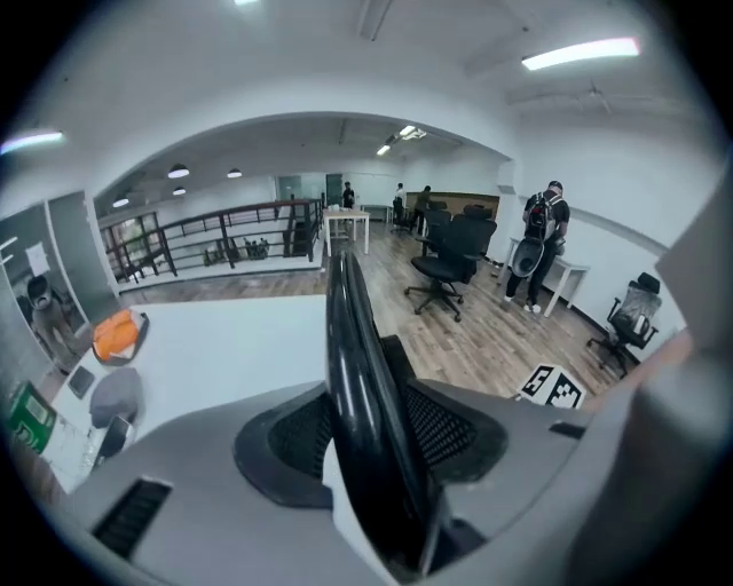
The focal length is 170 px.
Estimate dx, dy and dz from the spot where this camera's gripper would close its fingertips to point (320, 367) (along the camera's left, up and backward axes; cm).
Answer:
(9.6, -8.2, -19.2)

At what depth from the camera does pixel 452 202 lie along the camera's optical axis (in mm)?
4227

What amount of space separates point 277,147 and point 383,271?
535.5 centimetres

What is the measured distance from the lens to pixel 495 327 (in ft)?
4.95

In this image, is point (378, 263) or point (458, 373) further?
point (378, 263)

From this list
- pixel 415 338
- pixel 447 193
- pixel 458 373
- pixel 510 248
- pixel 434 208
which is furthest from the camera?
pixel 447 193

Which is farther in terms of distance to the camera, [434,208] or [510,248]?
[434,208]

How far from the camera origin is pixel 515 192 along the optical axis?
7.690ft

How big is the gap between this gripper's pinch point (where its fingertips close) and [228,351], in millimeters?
372

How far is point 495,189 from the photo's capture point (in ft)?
9.35

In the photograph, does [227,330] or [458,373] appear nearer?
[227,330]

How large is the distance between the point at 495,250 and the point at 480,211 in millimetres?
2213

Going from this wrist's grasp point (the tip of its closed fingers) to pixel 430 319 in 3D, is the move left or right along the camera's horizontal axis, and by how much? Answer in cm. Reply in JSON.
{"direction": "right", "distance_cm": 60.0}

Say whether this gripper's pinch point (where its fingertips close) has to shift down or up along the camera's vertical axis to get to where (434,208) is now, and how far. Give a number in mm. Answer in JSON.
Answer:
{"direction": "up", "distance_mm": 1495}

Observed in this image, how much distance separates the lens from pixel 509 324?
1.55 meters

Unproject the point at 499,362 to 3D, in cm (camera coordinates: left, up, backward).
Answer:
(-106.4, -54.1, -114.5)

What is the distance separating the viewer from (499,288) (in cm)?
223.7

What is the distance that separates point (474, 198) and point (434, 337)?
3.96m

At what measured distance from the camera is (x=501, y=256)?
2995mm

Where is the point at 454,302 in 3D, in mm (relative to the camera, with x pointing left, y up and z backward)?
(-1008, -88, -1898)

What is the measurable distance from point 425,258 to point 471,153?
388.0 cm

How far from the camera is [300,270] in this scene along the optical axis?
2.52 metres

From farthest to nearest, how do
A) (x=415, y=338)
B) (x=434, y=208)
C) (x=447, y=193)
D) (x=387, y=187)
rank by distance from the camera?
(x=387, y=187) → (x=447, y=193) → (x=434, y=208) → (x=415, y=338)

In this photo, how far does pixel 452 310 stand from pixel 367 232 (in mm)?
2116

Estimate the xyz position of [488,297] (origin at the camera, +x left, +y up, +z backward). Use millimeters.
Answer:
(-1606, -23, -2034)

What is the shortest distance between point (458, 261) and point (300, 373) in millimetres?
1722

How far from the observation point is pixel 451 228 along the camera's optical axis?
184.4cm
